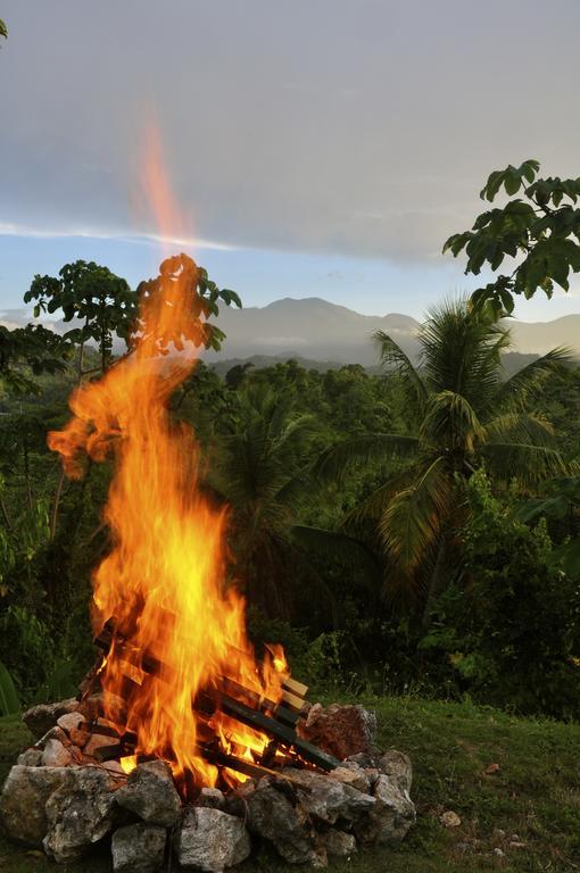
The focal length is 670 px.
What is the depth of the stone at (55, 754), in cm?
518.0
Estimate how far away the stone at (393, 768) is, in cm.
544.5
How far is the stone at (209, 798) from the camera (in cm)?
472.3
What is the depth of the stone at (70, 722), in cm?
569.1
